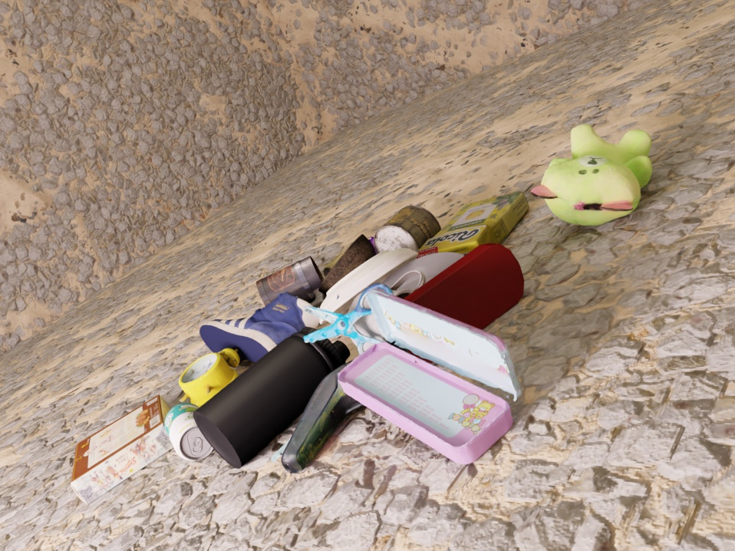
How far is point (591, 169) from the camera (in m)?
0.917
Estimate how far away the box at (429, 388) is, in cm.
69.5
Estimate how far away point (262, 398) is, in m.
0.830
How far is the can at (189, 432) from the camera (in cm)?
93.1
